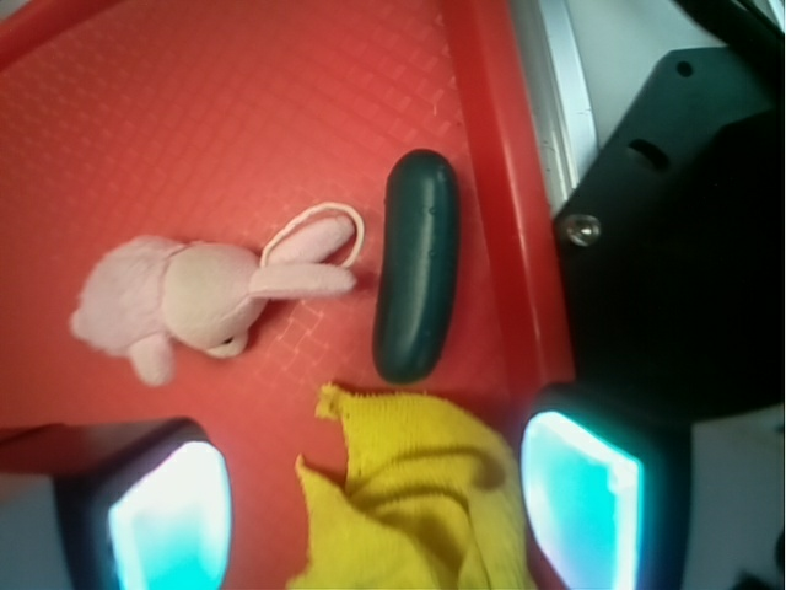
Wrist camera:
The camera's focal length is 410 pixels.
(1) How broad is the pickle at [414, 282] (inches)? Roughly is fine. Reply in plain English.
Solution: Maybe 1 in.
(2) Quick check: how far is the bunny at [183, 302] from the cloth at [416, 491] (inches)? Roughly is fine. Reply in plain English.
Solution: The distance is about 4 in.
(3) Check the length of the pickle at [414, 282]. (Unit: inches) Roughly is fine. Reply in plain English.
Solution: Around 3 in long.
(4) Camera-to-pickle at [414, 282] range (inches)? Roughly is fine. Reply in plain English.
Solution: About 5 in from the camera.
